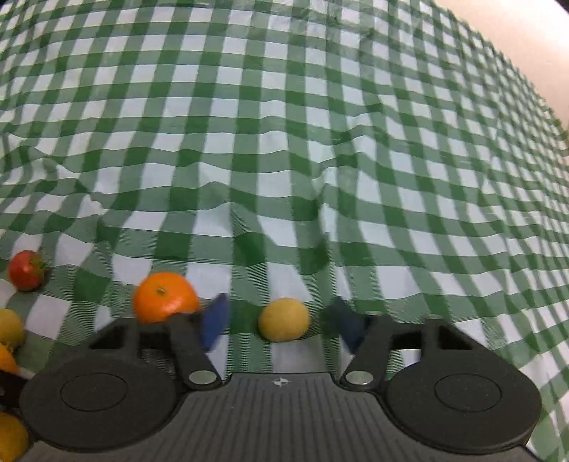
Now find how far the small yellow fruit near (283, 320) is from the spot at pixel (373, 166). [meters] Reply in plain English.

Somewhere around 0.21 meters.

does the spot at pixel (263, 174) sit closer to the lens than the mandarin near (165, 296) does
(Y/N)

N

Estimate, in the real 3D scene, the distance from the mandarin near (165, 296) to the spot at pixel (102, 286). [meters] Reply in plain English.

Best guess: 0.06 meters.

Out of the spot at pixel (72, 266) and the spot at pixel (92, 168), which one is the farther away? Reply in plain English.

The spot at pixel (92, 168), it's more distant.

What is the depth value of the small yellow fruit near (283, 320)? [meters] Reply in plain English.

It's 0.14 meters away.

